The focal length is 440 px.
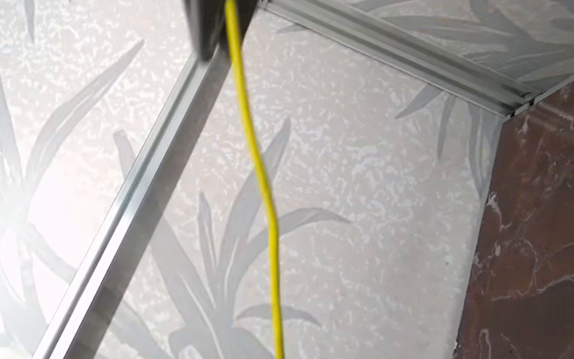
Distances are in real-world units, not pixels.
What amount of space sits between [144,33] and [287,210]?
0.993ft

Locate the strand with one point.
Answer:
(272, 227)

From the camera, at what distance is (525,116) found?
1.985 feet

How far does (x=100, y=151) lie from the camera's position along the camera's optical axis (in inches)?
20.48

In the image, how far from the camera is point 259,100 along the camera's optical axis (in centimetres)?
60.9

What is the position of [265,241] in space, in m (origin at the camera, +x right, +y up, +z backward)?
(-0.032, -0.071, -0.552)

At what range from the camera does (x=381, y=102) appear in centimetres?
66.2

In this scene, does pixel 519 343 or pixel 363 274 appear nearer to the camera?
pixel 519 343

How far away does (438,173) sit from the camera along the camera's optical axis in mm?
650

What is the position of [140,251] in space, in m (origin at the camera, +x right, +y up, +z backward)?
(-0.175, -0.080, -0.500)

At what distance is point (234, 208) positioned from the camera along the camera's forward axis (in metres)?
0.553

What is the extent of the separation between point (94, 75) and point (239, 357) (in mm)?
380

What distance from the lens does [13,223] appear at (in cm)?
46.0

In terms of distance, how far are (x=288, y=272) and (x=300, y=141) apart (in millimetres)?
164

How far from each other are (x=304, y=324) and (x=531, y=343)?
20.5 centimetres

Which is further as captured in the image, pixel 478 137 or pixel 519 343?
pixel 478 137

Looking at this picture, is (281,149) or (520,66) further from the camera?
(520,66)

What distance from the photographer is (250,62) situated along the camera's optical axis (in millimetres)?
623
